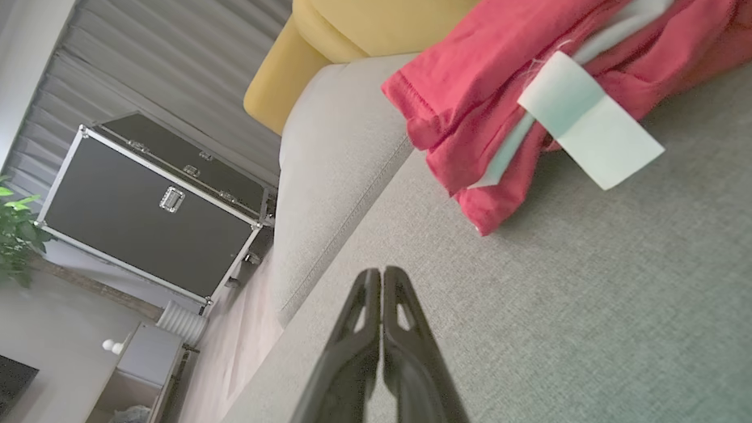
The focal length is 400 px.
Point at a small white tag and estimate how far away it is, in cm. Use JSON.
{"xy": [593, 129], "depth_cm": 16.0}
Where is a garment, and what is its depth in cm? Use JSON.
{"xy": [734, 9], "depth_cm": 14.2}
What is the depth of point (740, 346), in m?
0.116
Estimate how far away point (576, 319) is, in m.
0.160
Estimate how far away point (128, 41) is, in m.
3.042
